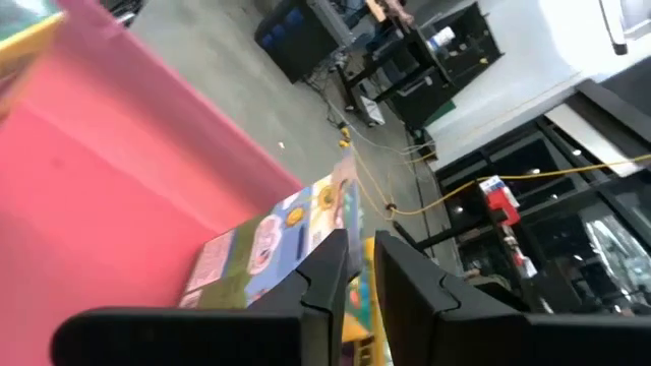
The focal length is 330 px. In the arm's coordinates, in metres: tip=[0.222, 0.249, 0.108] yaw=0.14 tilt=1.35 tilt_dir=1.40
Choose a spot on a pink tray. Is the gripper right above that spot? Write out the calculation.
Pink tray: at (134, 173)
Where the gripper would land: (154, 334)
Error right in the image ≈ -0.047 m
Error up in the image ≈ 0.075 m
Image right, in the arm's axes = (cos(yaw), sin(yaw)) = (cos(0.14), sin(0.14)) = (0.990, 0.140)
Image up, in the arm's axes = (-sin(yaw), cos(yaw)) = (-0.140, 0.990)
Move = error right × image right + error up × image up = -0.047 × (0.990, 0.140) + 0.075 × (-0.140, 0.990) = (-0.057, 0.068) m
Target = tip + move = (0.222, 0.249) + (-0.057, 0.068) = (0.165, 0.317) m
Distance to move = √((-0.057)² + 0.068²) = 0.089 m
Lined up (within 0.02 m)? 0.089 ≥ 0.02, so no
